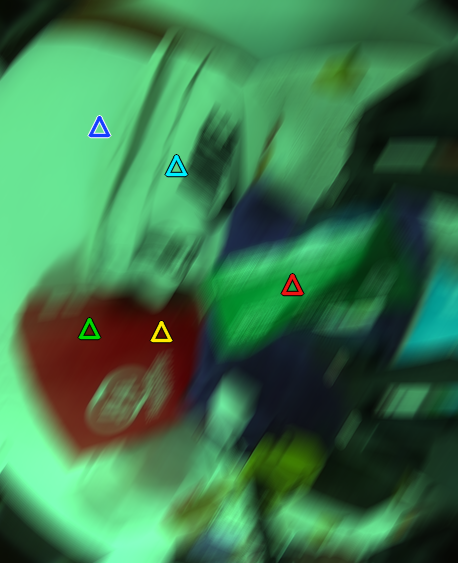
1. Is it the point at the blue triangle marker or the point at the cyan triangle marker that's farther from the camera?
The point at the blue triangle marker.
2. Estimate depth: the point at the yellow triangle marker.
26.6 centimetres.
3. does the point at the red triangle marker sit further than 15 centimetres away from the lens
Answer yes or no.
No.
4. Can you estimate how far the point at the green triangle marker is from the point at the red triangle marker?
21.7 centimetres.
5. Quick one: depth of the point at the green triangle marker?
19.3 centimetres.
